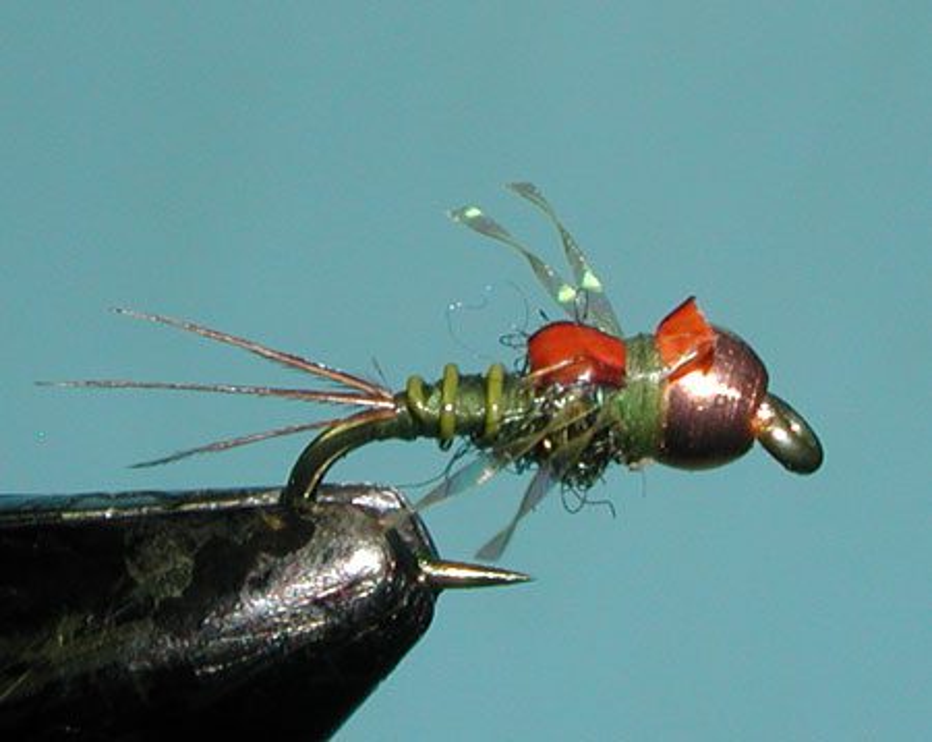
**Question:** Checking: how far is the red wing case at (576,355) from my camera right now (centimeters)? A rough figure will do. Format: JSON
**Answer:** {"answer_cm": 4}

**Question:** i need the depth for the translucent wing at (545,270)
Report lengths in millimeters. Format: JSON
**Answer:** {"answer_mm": 43}

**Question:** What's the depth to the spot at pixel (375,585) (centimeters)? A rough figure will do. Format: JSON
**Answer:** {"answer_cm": 4}

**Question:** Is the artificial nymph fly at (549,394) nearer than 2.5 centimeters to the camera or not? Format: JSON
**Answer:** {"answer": false}

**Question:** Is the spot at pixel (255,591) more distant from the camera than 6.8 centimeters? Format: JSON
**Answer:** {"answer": false}

